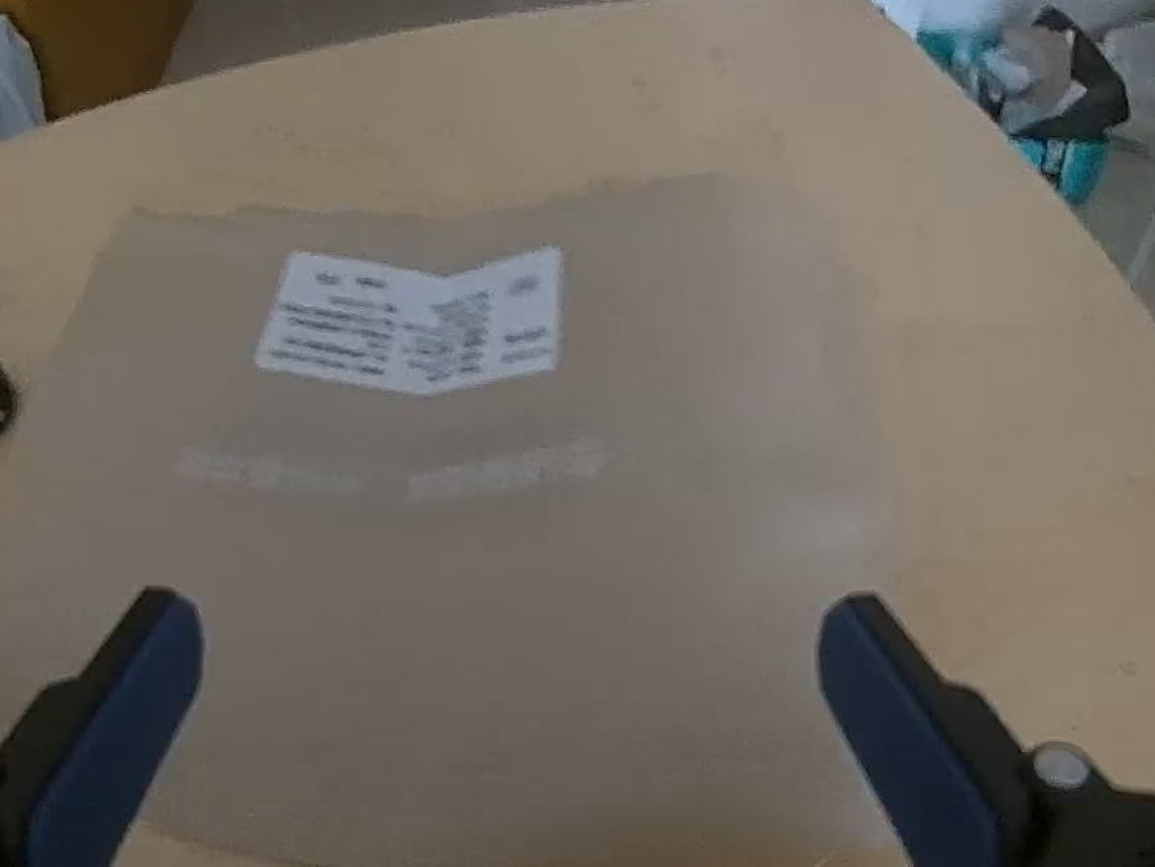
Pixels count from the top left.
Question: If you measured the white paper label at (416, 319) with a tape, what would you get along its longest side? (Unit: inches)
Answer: 3.0 in.

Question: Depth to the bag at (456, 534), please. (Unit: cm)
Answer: 17.2 cm.

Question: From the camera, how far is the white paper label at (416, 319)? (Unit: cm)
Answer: 21.0 cm.

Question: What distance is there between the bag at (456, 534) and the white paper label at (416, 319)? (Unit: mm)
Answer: 64 mm.

